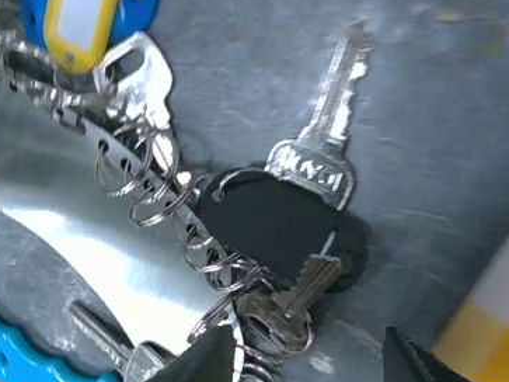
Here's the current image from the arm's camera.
If the cyan handle @ <45, 381> should be pushed away from the silver key @ <310, 162>, do the fingers go on its left or right side in the camera image? Return JSON. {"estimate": "right"}
If the silver key @ <310, 162> were nudged slightly to the right in the image, would the gap between it and the cyan handle @ <45, 381> in the photo shrink? Return JSON. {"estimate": "no"}
